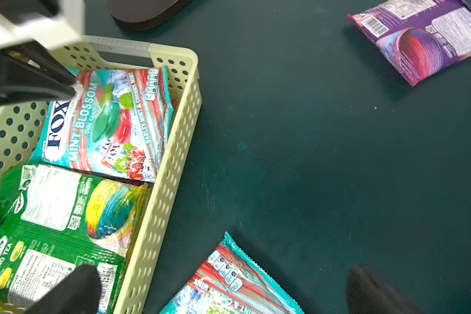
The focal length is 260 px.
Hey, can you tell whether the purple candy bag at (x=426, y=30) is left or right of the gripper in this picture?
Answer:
right
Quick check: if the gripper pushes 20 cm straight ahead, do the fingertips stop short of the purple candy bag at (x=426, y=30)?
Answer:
yes
